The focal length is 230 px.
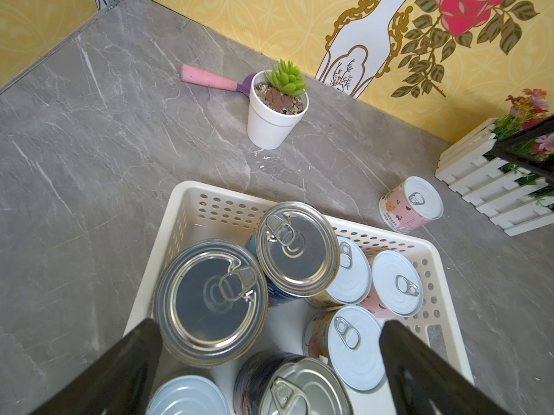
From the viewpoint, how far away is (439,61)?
509mm

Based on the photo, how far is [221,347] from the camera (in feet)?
0.548

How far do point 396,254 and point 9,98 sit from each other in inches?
21.91

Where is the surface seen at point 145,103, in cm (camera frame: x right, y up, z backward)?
(-21.3, 15.9, -36.3)

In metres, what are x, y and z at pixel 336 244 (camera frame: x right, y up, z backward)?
(0.059, -0.035, -0.238)

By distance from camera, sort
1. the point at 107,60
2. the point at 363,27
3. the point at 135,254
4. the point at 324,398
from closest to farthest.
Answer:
the point at 324,398 → the point at 135,254 → the point at 107,60 → the point at 363,27

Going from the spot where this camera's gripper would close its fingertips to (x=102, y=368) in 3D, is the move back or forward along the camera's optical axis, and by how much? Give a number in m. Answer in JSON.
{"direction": "back", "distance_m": 0.029}

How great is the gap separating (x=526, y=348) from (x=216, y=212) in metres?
0.550

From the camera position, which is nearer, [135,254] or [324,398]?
[324,398]

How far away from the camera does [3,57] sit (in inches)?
12.85

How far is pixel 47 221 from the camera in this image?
0.252m

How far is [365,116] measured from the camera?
55.4 cm

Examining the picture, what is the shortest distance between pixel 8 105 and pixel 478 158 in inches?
30.63

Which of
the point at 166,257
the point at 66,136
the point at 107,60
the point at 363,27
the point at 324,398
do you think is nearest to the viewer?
the point at 324,398

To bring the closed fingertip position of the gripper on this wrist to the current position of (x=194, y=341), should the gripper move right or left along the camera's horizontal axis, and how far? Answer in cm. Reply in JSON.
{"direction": "left", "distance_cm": 5.4}

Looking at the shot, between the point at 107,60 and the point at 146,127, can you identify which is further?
the point at 107,60

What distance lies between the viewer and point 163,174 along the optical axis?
1.061 feet

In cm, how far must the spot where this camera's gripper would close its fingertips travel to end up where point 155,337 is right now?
4.8

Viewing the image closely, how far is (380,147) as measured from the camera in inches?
20.47

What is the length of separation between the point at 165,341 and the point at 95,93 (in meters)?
0.370

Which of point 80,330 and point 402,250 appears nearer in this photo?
point 80,330

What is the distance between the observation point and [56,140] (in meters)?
0.292

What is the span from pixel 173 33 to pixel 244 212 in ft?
1.370

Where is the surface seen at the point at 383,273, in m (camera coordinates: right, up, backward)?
(0.133, -0.078, -0.301)

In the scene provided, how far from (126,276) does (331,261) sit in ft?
0.744

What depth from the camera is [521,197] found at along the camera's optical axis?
478 mm

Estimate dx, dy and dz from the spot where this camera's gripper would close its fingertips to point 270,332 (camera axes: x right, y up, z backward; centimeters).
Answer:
(-0.4, -9.4, -18.9)
